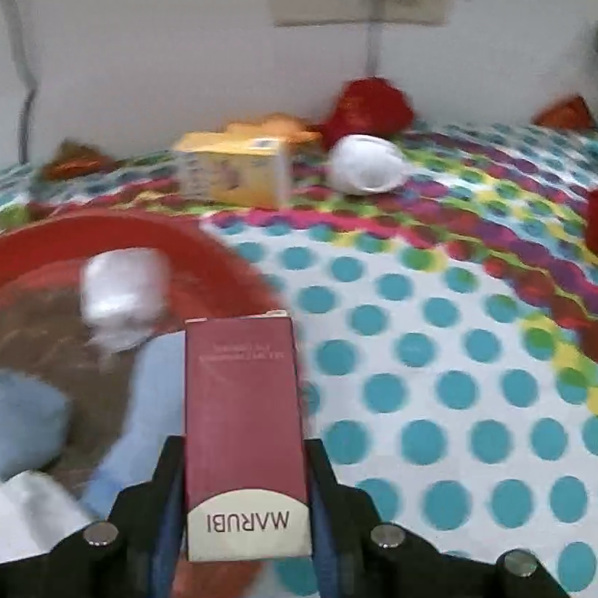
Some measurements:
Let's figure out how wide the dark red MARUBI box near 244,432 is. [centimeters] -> 2.7
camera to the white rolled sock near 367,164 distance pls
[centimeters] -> 30.3
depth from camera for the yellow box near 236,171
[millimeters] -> 315
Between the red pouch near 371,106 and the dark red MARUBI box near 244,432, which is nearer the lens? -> dark red MARUBI box
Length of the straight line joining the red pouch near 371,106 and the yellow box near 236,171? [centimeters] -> 14.8
